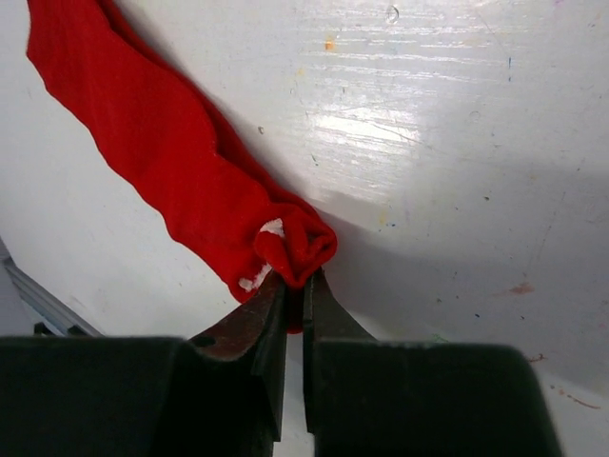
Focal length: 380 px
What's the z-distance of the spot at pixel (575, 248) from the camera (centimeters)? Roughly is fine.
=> 10 cm.
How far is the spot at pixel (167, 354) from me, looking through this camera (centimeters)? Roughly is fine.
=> 3 cm.
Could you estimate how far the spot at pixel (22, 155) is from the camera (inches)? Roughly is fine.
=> 12 in.
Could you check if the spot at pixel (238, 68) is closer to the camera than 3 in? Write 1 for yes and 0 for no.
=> 0
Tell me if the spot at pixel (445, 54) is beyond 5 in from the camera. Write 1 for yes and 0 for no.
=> 0
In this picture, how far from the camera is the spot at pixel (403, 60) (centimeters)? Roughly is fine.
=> 10 cm.
